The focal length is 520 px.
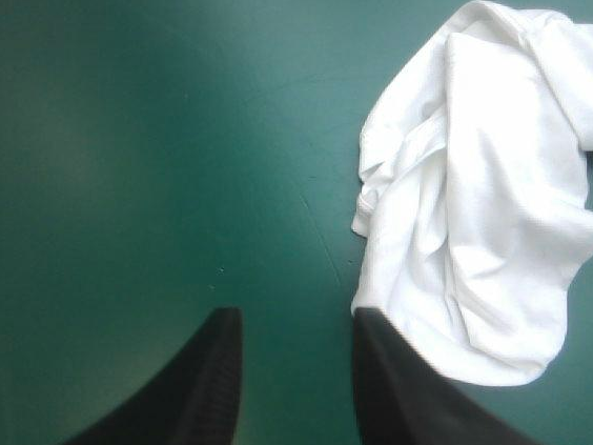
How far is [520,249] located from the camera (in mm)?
319

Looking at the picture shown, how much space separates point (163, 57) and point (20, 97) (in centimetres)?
11.5

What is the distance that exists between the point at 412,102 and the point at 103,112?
0.225 m

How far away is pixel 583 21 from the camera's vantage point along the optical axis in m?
0.347

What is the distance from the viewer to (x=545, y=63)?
0.322 metres

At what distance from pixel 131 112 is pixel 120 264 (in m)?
0.112

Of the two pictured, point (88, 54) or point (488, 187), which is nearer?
point (488, 187)

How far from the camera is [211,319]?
0.110 meters

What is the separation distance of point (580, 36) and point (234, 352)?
314 millimetres

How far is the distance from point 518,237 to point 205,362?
264 millimetres

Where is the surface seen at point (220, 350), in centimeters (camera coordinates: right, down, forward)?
(-1.4, 2.3, 9.4)

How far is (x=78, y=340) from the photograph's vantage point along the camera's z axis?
366 millimetres

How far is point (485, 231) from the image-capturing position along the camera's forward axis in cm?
30.9

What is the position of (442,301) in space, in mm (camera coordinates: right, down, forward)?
(93, 50, 333)

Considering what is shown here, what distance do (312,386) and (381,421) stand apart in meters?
0.260

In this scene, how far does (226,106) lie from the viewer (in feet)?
1.225

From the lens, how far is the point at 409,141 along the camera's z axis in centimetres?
34.3

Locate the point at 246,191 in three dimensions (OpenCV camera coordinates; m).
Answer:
(-0.035, -0.021, 0.363)

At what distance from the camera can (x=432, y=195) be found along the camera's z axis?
1.039 feet
